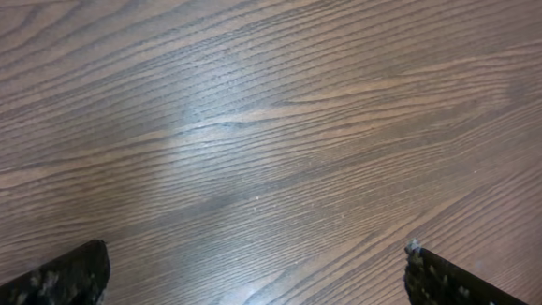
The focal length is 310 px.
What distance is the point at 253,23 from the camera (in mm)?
294

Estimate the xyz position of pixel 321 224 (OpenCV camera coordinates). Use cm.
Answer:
(5.3, 7.6, 32.3)

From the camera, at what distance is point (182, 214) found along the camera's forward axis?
0.28 metres

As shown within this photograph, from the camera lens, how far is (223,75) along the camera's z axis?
28.6cm

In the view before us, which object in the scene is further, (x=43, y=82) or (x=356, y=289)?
(x=356, y=289)

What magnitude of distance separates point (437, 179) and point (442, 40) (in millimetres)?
167

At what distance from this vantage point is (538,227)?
0.43 m

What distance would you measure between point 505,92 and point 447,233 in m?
0.20

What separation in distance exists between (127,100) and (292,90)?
15.5 centimetres

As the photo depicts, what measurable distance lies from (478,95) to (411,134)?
117 millimetres

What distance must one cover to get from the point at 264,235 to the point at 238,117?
0.12 metres

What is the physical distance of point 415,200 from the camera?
36.1 cm

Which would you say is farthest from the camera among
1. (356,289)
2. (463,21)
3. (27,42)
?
(463,21)

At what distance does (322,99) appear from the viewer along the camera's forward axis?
320mm

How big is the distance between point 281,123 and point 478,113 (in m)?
0.27

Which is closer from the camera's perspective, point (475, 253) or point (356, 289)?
point (356, 289)

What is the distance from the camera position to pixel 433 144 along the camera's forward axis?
1.206 feet

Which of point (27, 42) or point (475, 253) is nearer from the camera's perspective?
point (27, 42)

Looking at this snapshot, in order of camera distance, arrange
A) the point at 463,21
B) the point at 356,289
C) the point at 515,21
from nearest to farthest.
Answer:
the point at 356,289
the point at 463,21
the point at 515,21

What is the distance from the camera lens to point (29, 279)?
6.4 cm

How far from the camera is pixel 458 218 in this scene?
0.38 meters

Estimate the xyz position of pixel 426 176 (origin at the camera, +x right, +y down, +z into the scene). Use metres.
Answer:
(0.185, 0.028, 0.365)

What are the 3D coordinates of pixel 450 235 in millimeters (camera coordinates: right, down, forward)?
(222, 103, 380)
